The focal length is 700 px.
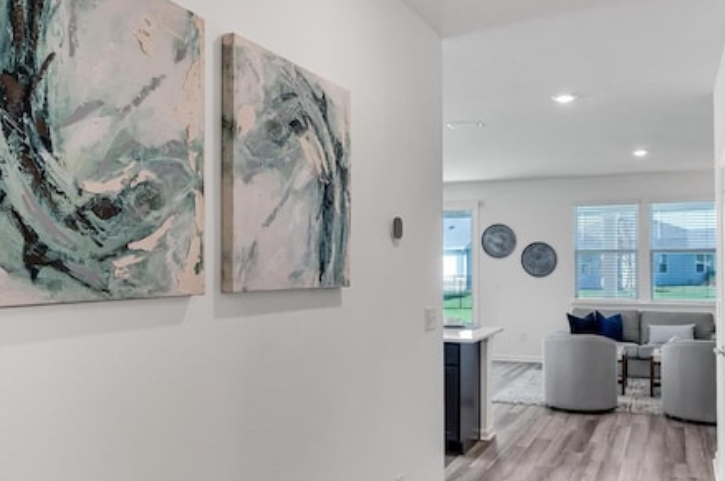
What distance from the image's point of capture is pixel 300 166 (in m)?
2.20

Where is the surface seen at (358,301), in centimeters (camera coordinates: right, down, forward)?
(-2, 23, 263)

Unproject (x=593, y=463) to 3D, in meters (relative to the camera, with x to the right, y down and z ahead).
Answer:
(1.57, 1.52, 4.68)

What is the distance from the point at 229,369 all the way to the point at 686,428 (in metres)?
4.98

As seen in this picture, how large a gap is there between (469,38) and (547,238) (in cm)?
640

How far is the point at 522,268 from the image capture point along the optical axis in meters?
9.74

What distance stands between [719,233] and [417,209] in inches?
82.0

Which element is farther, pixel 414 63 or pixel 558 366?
pixel 558 366

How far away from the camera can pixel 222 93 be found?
189 cm

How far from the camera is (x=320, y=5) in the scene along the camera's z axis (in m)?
2.45

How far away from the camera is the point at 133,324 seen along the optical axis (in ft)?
5.23

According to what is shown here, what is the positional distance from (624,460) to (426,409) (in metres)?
2.20

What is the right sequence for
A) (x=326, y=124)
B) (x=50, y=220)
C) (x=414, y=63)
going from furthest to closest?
(x=414, y=63) > (x=326, y=124) > (x=50, y=220)

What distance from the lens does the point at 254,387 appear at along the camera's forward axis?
201cm

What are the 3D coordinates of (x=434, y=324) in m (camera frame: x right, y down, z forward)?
(0.35, 0.41, 3.41)

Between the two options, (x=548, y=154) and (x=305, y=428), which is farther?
(x=548, y=154)

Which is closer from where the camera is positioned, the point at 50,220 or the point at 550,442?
the point at 50,220

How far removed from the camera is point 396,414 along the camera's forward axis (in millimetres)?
2962

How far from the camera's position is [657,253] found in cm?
900

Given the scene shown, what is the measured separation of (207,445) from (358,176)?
1203 millimetres

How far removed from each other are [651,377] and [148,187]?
6.86 metres

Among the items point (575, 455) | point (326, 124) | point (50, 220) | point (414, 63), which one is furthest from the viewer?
point (575, 455)

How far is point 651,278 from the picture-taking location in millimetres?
8958
